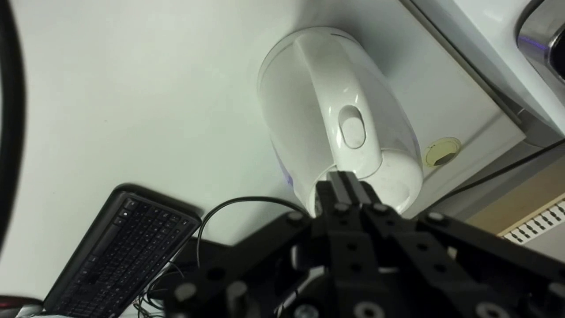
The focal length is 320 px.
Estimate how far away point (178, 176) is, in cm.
53.5
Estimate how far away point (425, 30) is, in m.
0.435
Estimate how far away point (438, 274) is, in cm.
8.6
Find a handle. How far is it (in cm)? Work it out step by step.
Location: (342, 100)
Endpoints: (320, 110), (364, 94)
Size in the image = √((364 − 320)² + (110 − 94)²) = 47 px
Actual size ≈ 3.3 cm
Depth = focal length × actual size ÷ size in the image = 320 × 3.3 ÷ 47 = 22.5 cm
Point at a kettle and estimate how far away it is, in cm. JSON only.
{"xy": [340, 128], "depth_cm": 23.5}
